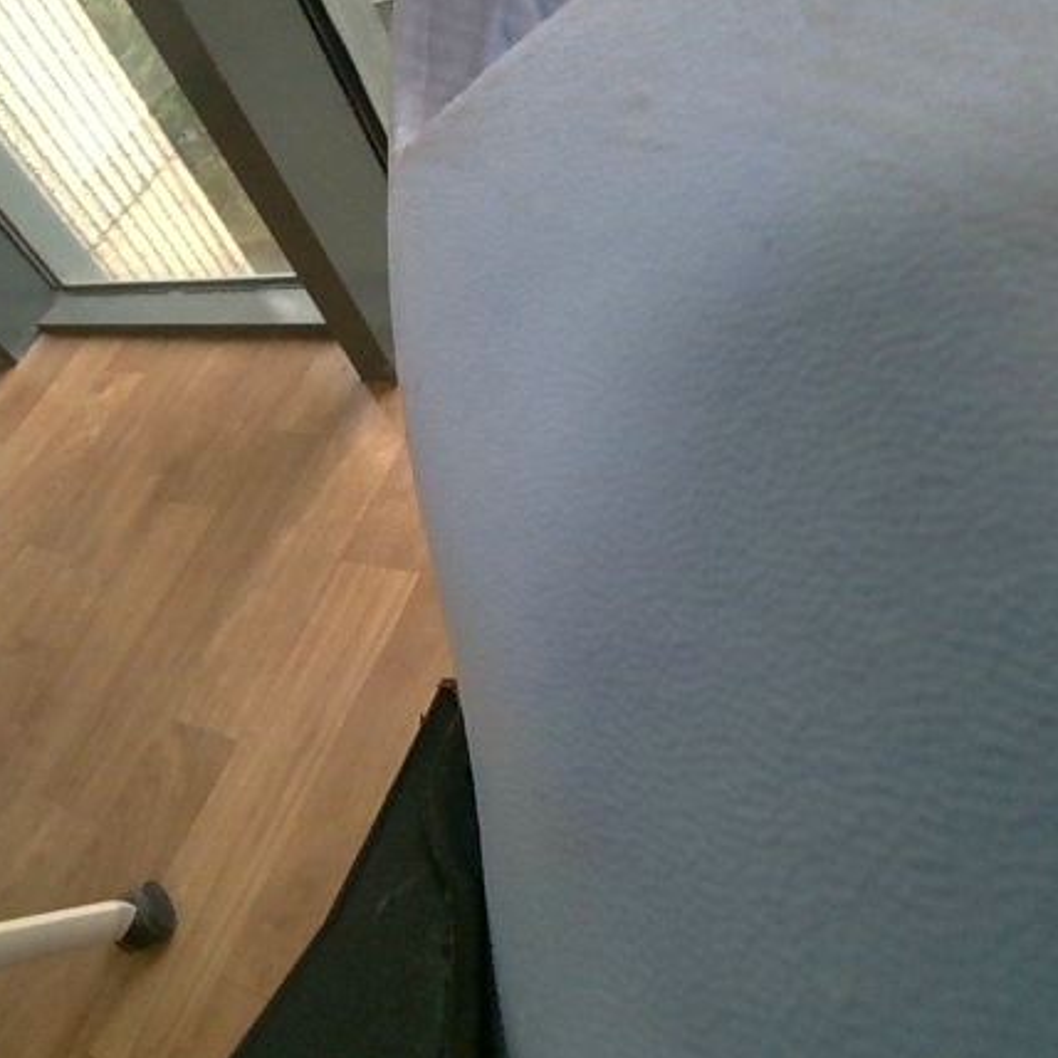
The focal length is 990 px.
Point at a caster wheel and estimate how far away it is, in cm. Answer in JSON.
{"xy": [154, 910], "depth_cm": 80.2}
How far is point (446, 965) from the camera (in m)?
0.06
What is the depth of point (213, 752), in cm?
90.7
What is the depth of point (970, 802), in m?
0.06
